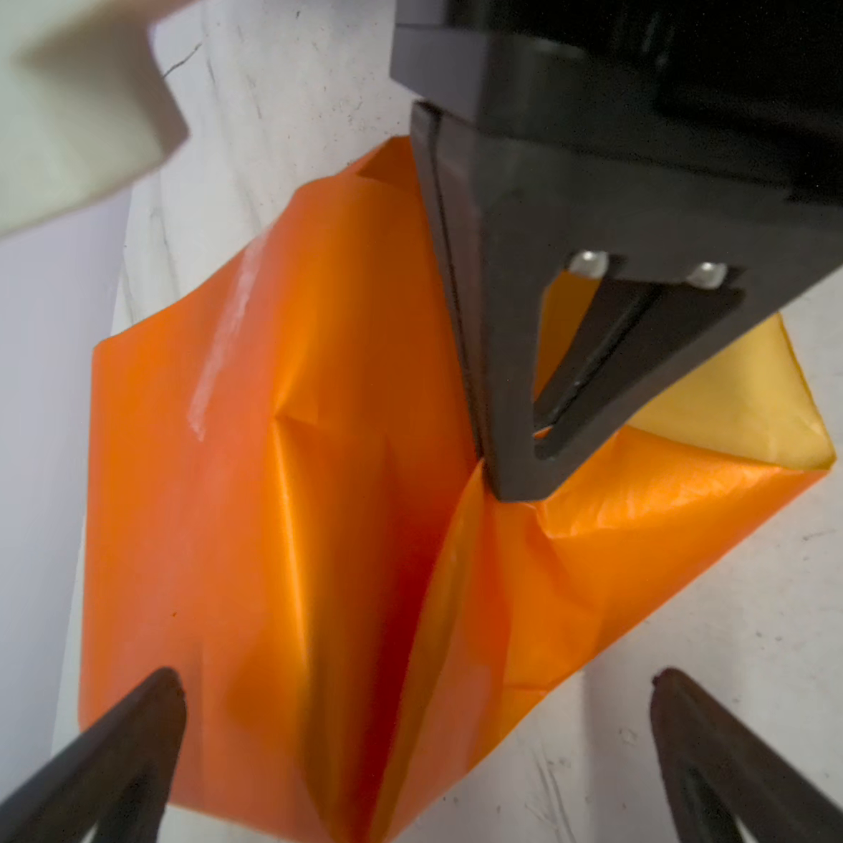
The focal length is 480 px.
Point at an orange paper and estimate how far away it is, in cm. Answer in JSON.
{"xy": [369, 613], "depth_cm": 9.7}
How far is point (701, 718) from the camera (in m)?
0.08
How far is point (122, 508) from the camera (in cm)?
15.1
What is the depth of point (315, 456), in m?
0.10
